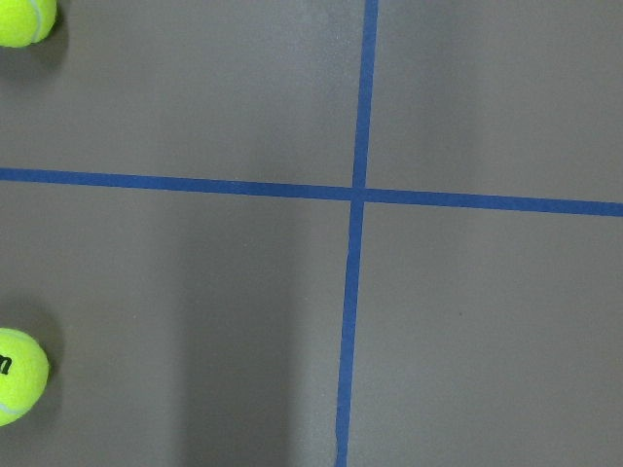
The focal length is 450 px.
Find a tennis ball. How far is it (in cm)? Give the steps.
Pixel: (24, 367)
Edge pixels: (24, 334), (24, 413)
Size in pixels = 413 − 334 = 79 px
True size ≈ 5.6 cm
Depth = focal length × true size / size in pixels = 450 × 5.6 / 79 = 31.9 cm
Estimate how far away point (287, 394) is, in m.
0.344
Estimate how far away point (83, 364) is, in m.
0.353
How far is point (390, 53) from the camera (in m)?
0.342
